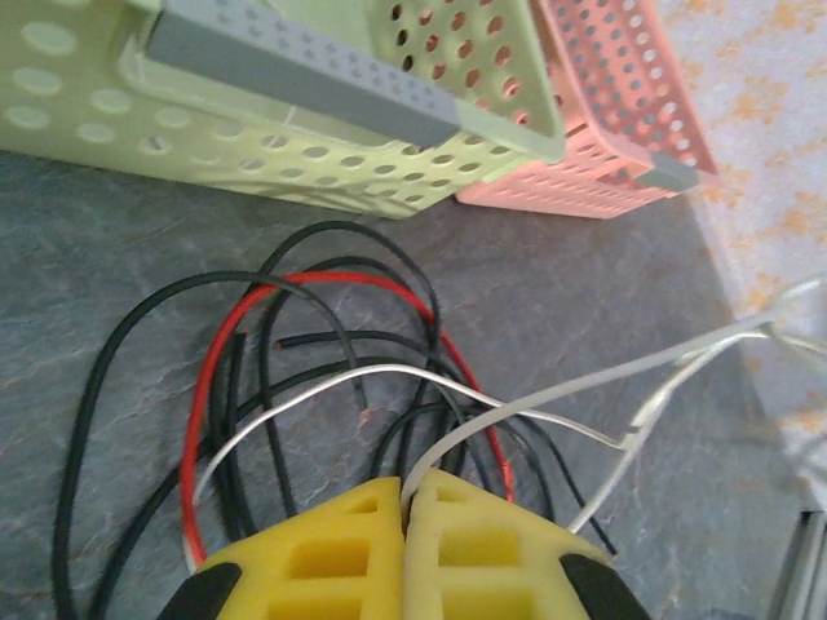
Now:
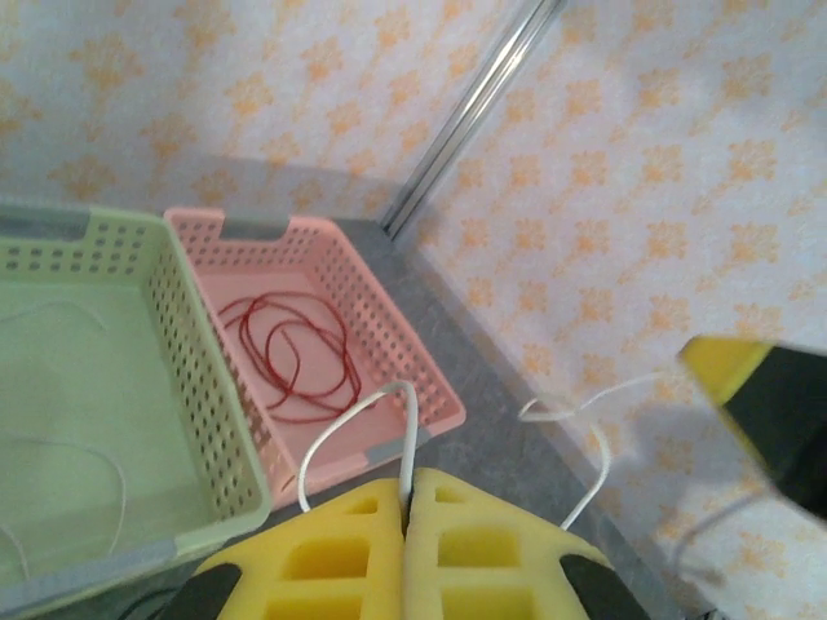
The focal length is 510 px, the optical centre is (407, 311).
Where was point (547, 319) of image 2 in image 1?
[765, 135]
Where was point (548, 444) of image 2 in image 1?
[711, 285]
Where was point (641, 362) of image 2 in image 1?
out of view
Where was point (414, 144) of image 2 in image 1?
out of view
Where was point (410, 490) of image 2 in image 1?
on the gripper
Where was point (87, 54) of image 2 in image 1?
out of view
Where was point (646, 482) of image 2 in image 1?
[805, 362]
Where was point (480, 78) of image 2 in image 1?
out of view
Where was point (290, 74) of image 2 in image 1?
out of view
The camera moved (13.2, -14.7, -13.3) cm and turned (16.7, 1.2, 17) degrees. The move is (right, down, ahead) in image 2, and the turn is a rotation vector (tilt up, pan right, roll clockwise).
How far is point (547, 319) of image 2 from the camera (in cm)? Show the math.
In image 1: (765, 135)
Lens distortion: small
Without the rotation = (765, 135) rotated by (-16.7, -1.2, -17) degrees = (682, 204)
Parallax in x = 682 − 547 = 135 px
Pixels from centre = 682 − 407 = 275 px
Depth = (focal length × move right − pixels from centre × move ahead) ÷ parallax = (510 × 13.2 − 275 × (-13.3)) ÷ 135 = (6732 − (-3657.5)) ÷ 135 = 10389.5 ÷ 135 = 77.0 cm
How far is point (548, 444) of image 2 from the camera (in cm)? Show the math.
In image 1: (711, 285)
Lens distortion: small
Without the rotation = (711, 285) rotated by (-16.7, -1.2, -17) degrees = (699, 346)
Parallax in x = 699 − 548 = 151 px
Pixels from centre = 699 − 407 = 292 px
Depth = (focal length × move right − pixels from centre × move ahead) ÷ parallax = (510 × 13.2 − 292 × (-13.3)) ÷ 151 = (6732 − (-3883.6)) ÷ 151 = 10615.6 ÷ 151 = 70.3 cm
